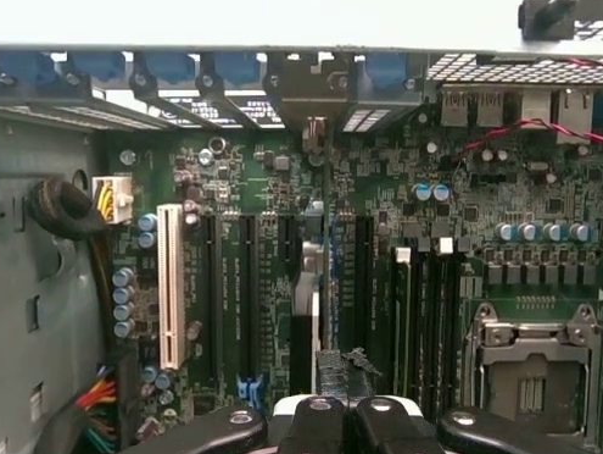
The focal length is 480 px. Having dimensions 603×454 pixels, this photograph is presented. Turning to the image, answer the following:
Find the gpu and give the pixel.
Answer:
(311, 298)

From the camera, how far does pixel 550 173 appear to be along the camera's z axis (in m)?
0.240

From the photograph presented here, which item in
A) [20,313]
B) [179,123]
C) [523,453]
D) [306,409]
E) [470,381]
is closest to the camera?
[523,453]

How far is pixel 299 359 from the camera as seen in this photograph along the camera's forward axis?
0.188 metres

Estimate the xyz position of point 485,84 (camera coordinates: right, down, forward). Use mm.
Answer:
(85, -66, 216)

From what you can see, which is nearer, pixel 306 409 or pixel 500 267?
pixel 306 409

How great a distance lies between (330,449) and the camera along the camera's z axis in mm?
90

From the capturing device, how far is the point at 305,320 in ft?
0.611

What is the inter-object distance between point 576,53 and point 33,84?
15.0cm

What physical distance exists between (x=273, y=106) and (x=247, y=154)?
9.6 cm

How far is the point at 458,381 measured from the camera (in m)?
0.262

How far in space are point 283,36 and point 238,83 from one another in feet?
0.132

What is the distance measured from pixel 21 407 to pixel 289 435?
0.510 feet

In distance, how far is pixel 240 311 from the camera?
26.3cm

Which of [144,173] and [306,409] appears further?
[144,173]

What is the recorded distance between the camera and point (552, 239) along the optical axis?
0.249 meters

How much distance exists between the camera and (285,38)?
4.06 inches

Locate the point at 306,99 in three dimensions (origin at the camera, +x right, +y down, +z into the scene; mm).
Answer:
(2, -38, 141)
